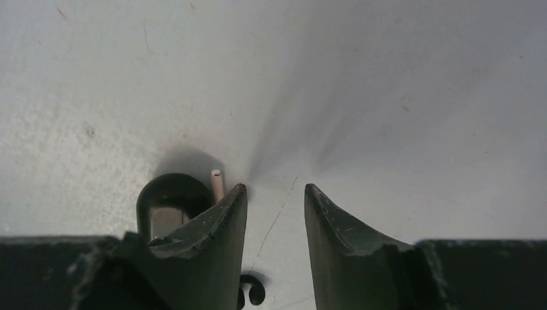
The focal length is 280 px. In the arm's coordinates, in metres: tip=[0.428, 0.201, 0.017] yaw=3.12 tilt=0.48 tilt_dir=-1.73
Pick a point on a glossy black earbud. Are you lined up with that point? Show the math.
Glossy black earbud: at (257, 292)
Spot straight below the gripper: (273, 179)
Offset right in the picture ≈ -0.013 m
Offset up in the picture ≈ -0.082 m
Picture right, in the arm's axes = (cos(yaw), sin(yaw)) = (cos(3.12), sin(3.12)) = (-1.000, 0.022)
Picture up, in the arm's axes = (-sin(yaw), cos(yaw)) = (-0.022, -1.000)
Move = offset right × picture right + offset up × picture up = -0.013 × (-1.000, 0.022) + (-0.082) × (-0.022, -1.000) = (0.015, 0.082) m
New position = tip + move = (0.428, 0.201) + (0.015, 0.082) = (0.443, 0.283) m
Distance to move = √(0.015² + 0.082²) = 0.083 m
Lined up (within 0.02 m)? 0.083 ≥ 0.02, so no
